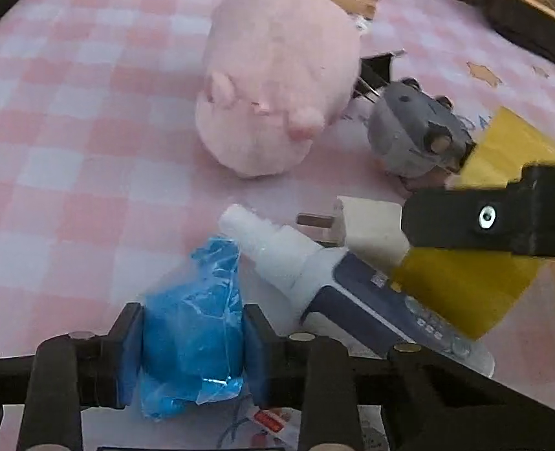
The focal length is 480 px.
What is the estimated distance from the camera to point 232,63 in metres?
0.191

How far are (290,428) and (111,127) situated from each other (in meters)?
0.167

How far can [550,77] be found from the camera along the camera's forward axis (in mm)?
431

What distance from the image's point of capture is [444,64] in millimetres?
370

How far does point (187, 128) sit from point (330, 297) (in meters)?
0.128

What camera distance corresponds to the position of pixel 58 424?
0.212 ft

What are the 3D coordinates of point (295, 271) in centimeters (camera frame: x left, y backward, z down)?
(-0.6, -17.1, 1.6)

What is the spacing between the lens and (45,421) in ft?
0.212

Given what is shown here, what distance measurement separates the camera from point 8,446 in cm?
12.5

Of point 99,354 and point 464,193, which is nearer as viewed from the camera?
point 99,354

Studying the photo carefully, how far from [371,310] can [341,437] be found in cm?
9.2

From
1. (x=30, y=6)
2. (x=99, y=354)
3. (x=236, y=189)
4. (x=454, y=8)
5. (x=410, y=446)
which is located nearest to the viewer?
(x=410, y=446)

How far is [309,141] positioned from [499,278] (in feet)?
0.321

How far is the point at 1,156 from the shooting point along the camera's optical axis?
20.2 cm

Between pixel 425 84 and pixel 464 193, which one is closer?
pixel 464 193

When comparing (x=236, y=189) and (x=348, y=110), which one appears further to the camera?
(x=348, y=110)

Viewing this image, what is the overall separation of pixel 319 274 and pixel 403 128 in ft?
0.296

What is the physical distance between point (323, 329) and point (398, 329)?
26 mm

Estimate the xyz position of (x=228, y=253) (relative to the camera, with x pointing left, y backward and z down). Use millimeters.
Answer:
(15, -149, 9)

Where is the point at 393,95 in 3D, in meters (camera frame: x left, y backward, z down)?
(-0.057, -0.223, -0.061)

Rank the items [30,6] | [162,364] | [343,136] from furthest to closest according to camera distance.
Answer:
1. [30,6]
2. [343,136]
3. [162,364]

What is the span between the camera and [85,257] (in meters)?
0.181

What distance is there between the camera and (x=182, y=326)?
12.3cm
